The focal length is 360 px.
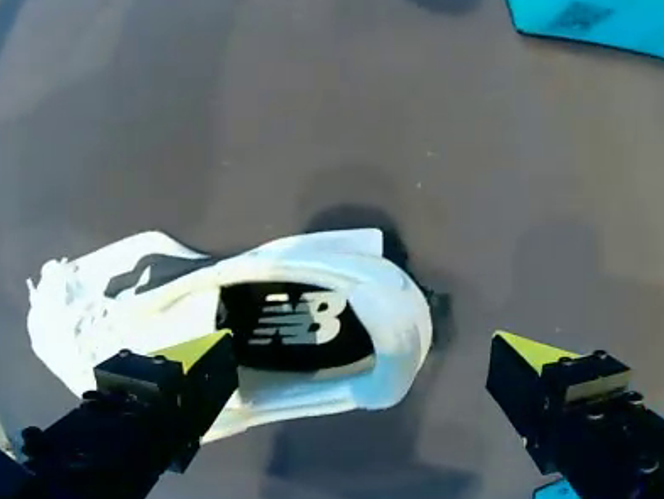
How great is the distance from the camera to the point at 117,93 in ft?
0.76

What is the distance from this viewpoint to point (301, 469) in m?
0.25

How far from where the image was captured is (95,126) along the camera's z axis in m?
0.23

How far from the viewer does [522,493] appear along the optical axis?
243 mm

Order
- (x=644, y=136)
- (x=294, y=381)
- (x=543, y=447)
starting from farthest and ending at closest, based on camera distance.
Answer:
1. (x=644, y=136)
2. (x=294, y=381)
3. (x=543, y=447)

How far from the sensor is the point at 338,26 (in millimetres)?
219

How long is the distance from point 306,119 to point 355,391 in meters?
0.17

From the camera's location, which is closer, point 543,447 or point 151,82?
point 543,447

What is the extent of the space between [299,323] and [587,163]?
0.781ft

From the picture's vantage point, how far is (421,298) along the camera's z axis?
147 mm

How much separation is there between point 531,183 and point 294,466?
11.08 inches

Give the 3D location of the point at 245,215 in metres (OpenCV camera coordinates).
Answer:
(-0.058, -0.022, 0.233)

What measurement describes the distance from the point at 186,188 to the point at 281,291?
10.6 cm

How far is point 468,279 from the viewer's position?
9.01 inches

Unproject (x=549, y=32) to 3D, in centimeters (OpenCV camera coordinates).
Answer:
(16.8, -16.5, 20.0)

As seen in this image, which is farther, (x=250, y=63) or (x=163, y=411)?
(x=250, y=63)

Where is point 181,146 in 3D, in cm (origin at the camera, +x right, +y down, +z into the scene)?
(-10.9, -7.1, 23.2)

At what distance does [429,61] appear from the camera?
21.8 cm

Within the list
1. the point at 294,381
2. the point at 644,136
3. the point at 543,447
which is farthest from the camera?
the point at 644,136

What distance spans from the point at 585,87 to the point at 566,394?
0.27 metres

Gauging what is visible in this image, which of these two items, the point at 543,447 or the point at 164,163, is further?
the point at 164,163

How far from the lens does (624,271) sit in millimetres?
221

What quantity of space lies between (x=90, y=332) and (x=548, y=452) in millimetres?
207
